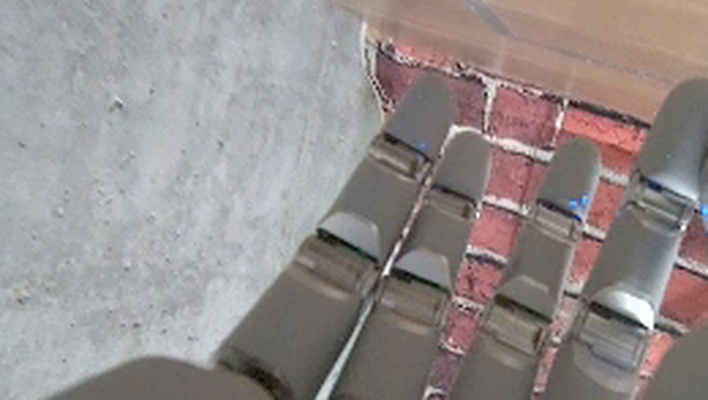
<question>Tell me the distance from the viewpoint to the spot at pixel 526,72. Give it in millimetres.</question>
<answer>The spot at pixel 526,72 sits about 650 millimetres away.</answer>
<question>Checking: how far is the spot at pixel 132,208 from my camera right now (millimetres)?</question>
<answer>It's about 547 millimetres away.</answer>
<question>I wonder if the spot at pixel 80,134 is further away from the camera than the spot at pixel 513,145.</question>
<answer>No.</answer>
